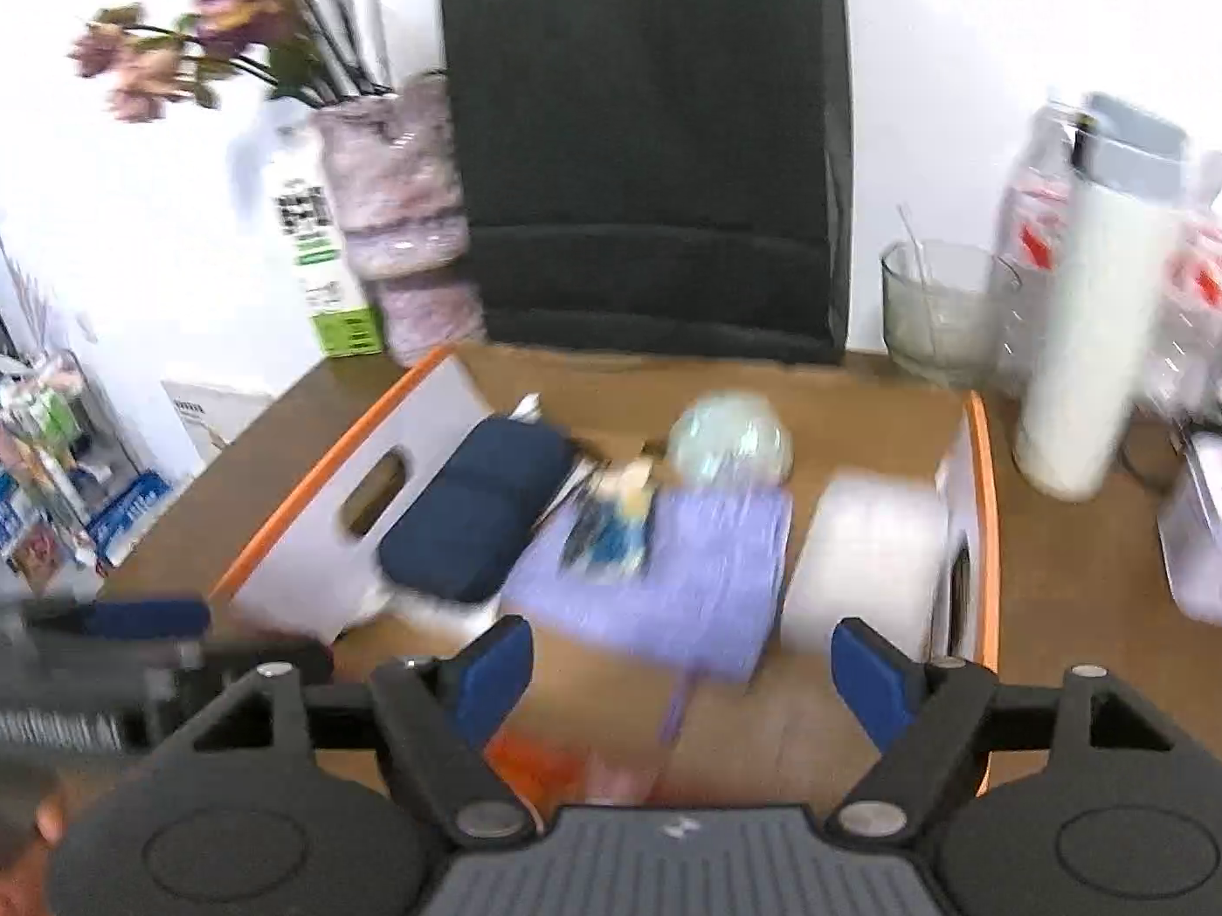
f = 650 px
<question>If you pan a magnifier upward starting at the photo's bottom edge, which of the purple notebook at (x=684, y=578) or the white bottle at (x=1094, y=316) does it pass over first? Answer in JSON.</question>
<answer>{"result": "the purple notebook"}</answer>
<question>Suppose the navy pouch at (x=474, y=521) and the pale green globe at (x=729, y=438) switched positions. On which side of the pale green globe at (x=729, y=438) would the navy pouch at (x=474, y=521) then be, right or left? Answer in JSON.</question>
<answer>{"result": "right"}</answer>
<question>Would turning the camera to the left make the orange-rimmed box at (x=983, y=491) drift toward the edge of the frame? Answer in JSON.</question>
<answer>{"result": "yes"}</answer>
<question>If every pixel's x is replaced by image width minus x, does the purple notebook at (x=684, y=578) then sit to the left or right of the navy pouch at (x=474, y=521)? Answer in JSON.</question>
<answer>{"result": "left"}</answer>
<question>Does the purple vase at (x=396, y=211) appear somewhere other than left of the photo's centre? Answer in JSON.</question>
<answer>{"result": "no"}</answer>
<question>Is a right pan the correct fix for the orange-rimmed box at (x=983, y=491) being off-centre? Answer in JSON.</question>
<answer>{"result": "yes"}</answer>
